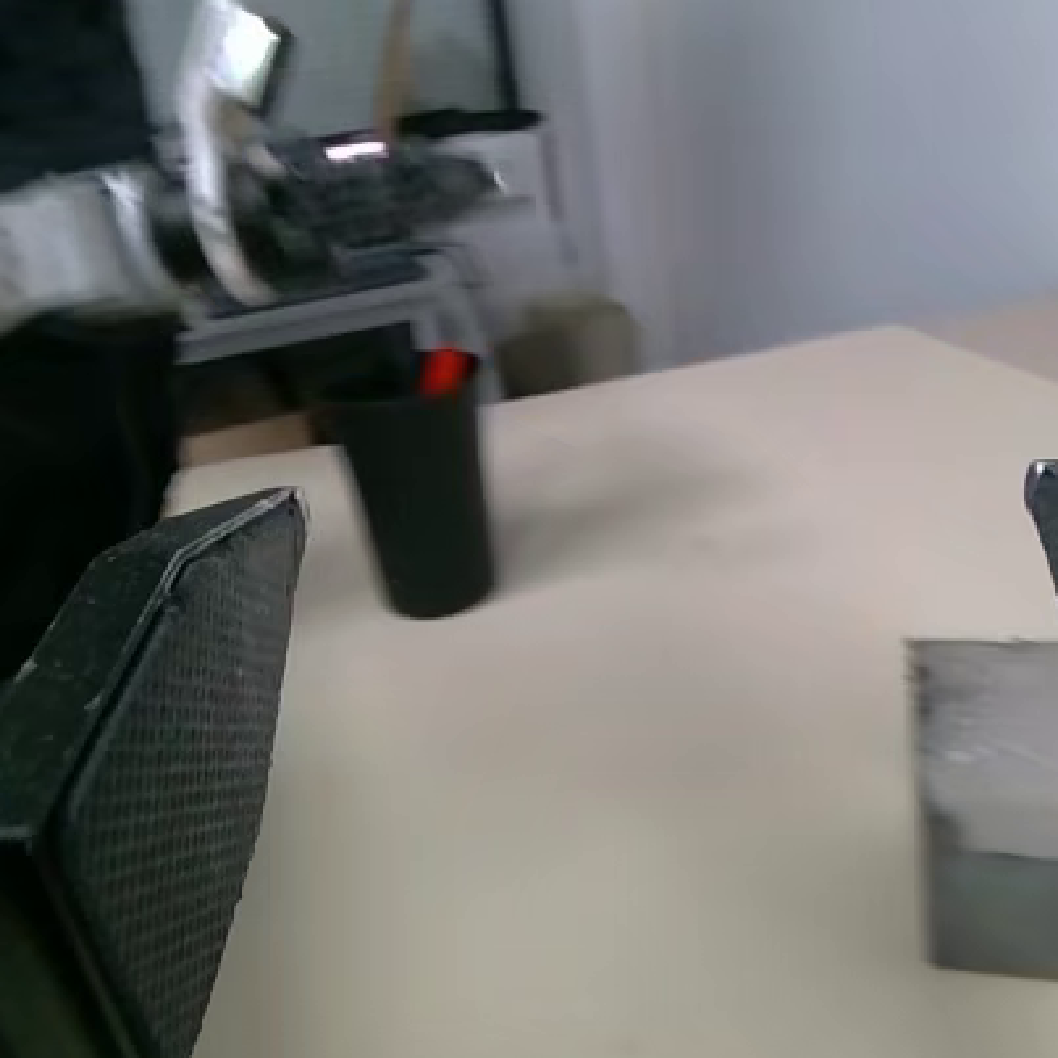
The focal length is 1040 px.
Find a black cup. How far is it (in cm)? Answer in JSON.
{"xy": [434, 563], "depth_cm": 48.8}
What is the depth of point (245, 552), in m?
0.081
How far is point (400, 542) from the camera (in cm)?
48.0
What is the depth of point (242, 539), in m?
0.082
